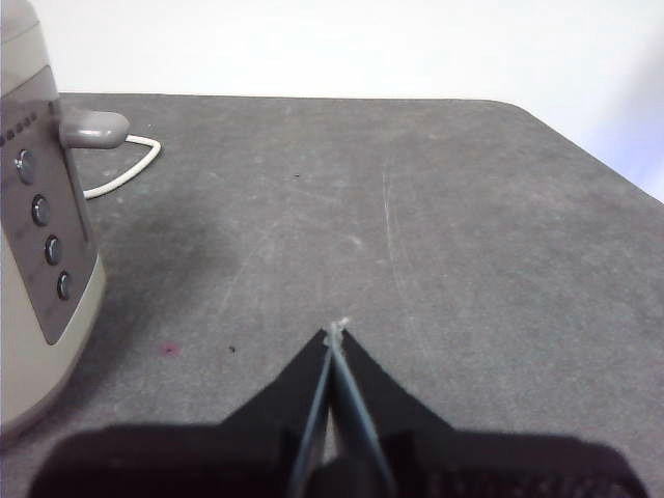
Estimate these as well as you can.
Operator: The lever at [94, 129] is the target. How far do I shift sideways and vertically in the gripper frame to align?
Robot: left by 11.6cm; up by 4.4cm
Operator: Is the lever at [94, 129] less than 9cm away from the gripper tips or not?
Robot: nope
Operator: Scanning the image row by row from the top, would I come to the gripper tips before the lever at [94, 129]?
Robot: nope
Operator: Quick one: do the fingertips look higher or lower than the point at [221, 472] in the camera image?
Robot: higher
